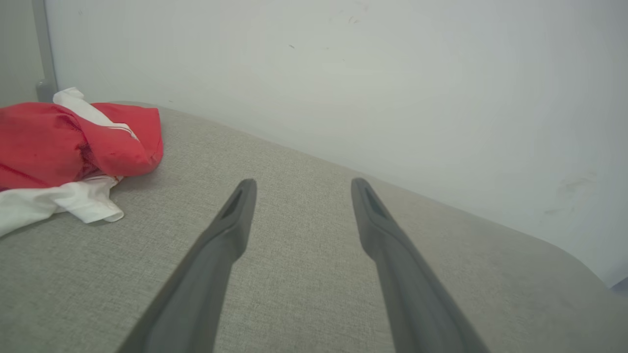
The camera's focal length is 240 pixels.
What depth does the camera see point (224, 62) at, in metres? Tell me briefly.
Measured from the camera, point (224, 62) is 0.571 metres away.

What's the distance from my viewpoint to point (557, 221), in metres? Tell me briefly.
Point (557, 221) lies at roughly 0.698 metres from the camera.

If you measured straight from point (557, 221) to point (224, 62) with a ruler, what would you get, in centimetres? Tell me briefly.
Between point (557, 221) and point (224, 62), the distance is 104.9 centimetres.

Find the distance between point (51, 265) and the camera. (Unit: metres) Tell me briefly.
From the lens, point (51, 265) is about 0.181 metres away.

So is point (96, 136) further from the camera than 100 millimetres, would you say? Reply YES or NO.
YES

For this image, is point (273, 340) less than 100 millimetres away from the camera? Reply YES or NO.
NO

